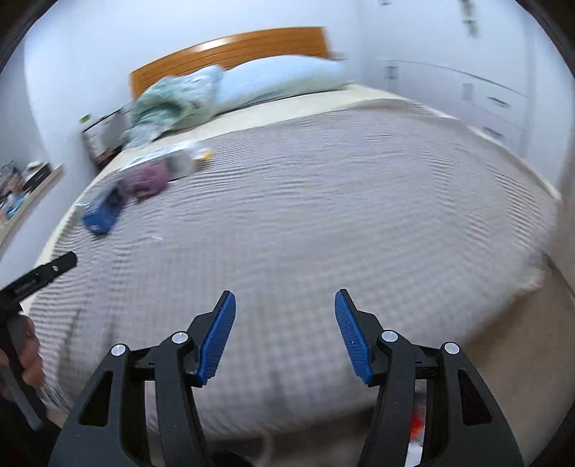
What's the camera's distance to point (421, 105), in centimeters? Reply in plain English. The camera sees point (421, 105) at a depth of 67.8 centimeters.
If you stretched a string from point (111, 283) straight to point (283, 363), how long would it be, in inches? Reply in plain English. The segment joining point (111, 283) and point (283, 363) has a length of 10.7 inches.
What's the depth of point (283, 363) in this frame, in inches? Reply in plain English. Seen from the camera, point (283, 363) lies at a depth of 6.5 inches.
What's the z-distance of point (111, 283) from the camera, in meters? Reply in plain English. From the lens, point (111, 283) is about 0.248 meters away.
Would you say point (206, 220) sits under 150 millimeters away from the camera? No.
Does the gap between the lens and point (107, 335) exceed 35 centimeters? No.
